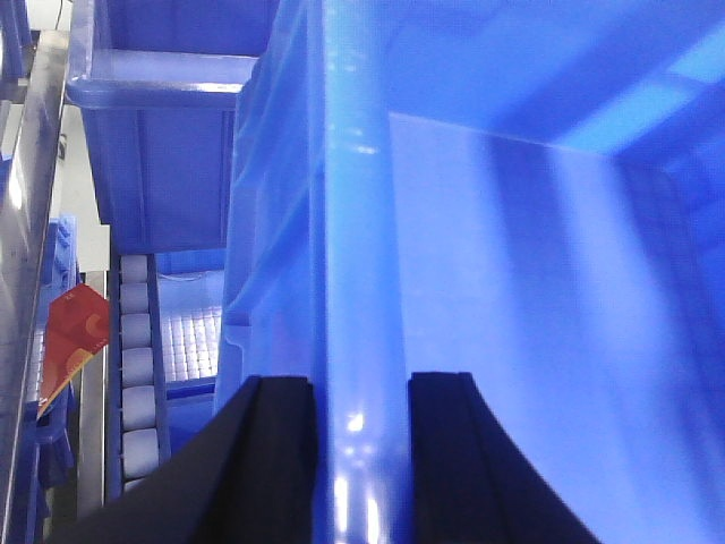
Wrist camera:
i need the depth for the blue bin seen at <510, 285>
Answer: 32.0 centimeters
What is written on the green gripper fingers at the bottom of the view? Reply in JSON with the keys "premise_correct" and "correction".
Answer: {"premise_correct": false, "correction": "The gripper fingers are black, not green, and no writing can be seen on them."}
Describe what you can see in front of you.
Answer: My dark gripper fingers are on either side of the rim of a blue plastic bin, whose smooth, empty-looking interior fills the right side of the view. On the left there are a metal rail, a strip of pale rollers and a reddish-orange item with a pointed edge. Another blue container stands further back.
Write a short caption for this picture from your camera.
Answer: A black gripper straddles the wall of a blue plastic bin beside a roller track.
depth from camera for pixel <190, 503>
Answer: 6.9 centimeters
